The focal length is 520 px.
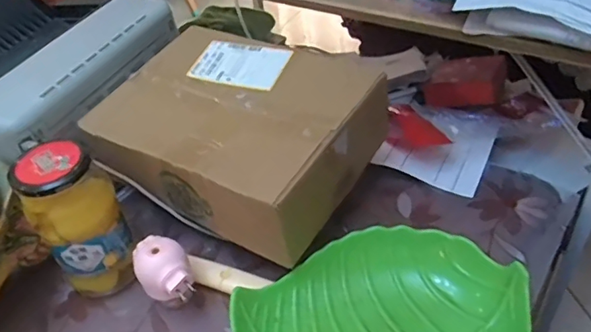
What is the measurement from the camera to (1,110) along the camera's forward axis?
627 millimetres

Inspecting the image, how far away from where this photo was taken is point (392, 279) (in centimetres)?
59.1

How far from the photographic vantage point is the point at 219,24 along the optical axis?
1.099m

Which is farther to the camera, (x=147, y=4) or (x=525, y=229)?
(x=147, y=4)

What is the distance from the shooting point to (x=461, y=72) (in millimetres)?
906

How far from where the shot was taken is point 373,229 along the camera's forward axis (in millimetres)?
600

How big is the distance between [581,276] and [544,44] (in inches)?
30.69

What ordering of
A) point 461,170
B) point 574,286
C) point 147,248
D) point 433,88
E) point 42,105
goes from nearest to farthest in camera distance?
point 147,248, point 42,105, point 461,170, point 433,88, point 574,286

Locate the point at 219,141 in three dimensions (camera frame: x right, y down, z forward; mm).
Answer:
(-87, -28, 599)

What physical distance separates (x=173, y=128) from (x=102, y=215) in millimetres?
129

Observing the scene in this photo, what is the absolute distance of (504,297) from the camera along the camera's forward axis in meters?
0.537

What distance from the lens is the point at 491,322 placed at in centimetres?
53.4

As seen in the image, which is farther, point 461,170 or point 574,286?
point 574,286

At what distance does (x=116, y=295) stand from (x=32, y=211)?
0.518 feet

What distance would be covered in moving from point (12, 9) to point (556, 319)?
122.4 centimetres

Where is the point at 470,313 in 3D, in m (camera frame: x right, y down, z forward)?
(0.186, 0.157, 0.558)

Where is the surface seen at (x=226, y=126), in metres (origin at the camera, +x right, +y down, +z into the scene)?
(-0.081, -0.046, 0.618)

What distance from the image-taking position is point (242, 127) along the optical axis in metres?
0.611

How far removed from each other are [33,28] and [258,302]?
2.024 feet

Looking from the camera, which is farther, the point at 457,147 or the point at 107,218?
the point at 457,147

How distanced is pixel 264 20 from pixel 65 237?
73.5 centimetres

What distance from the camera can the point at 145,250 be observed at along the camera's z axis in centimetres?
57.6

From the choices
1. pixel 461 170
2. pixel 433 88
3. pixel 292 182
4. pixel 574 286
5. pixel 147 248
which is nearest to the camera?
pixel 292 182
